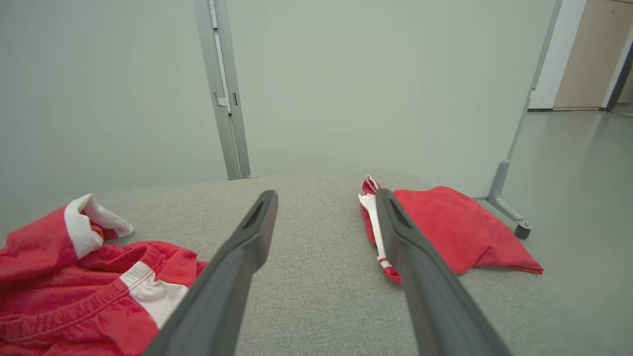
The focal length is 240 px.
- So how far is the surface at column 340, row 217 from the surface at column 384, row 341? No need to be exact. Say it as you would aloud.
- Seventeen centimetres
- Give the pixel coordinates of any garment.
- column 74, row 282
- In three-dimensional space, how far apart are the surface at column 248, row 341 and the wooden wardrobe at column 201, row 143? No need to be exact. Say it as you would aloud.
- No wooden wardrobe in this image
